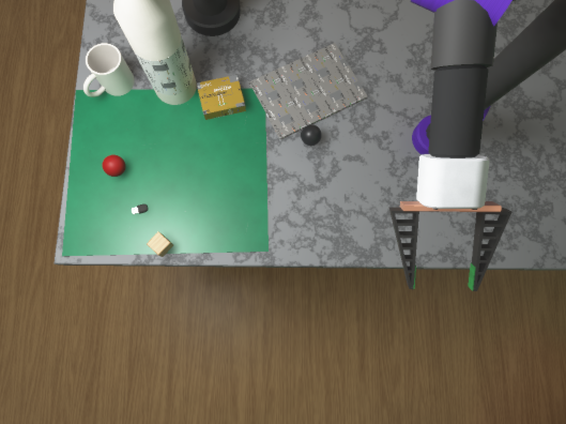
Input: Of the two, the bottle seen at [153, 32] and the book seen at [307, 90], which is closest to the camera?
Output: The bottle.
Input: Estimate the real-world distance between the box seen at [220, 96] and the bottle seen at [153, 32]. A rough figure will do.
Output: 8 in.
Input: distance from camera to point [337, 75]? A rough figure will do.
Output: 34 in.
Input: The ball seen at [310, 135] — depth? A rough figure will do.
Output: 32 in.
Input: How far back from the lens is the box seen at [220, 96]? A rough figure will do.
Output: 33 in.
